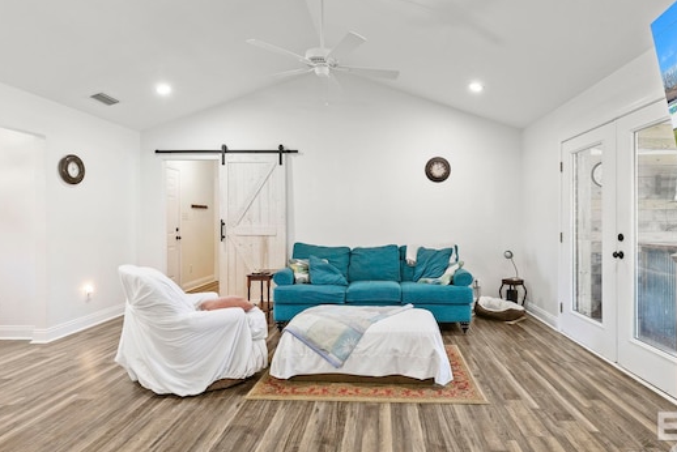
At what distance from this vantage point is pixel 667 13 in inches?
73.3

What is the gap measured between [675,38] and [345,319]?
2767 mm

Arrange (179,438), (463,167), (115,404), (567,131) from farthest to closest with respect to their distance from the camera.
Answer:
(463,167)
(567,131)
(115,404)
(179,438)

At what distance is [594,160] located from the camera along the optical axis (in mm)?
3375

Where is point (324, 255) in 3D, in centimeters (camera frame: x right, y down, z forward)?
(-16, 38, 490)

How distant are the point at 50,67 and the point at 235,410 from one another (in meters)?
3.56

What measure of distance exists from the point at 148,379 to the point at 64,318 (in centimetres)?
225

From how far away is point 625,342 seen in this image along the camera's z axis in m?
2.87

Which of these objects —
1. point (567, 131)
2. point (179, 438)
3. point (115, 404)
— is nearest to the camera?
point (179, 438)

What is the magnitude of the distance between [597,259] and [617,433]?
5.71 feet

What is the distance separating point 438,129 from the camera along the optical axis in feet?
17.0

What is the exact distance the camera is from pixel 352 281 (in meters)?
4.77

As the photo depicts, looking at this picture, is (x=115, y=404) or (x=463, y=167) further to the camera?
(x=463, y=167)

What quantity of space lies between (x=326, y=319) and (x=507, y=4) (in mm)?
2792

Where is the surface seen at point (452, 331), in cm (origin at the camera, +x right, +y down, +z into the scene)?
(131, 119, 413)

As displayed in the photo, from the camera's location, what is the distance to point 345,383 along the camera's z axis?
9.45ft

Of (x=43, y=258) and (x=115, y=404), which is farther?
(x=43, y=258)

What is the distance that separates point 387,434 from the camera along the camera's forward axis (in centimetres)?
218

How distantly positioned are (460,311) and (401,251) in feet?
3.88

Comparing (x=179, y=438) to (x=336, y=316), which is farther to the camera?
(x=336, y=316)

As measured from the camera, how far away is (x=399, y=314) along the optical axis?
320cm

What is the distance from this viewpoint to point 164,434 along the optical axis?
2.31m

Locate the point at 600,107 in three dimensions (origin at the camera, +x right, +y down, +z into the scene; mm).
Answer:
(2402, -1083, 3173)
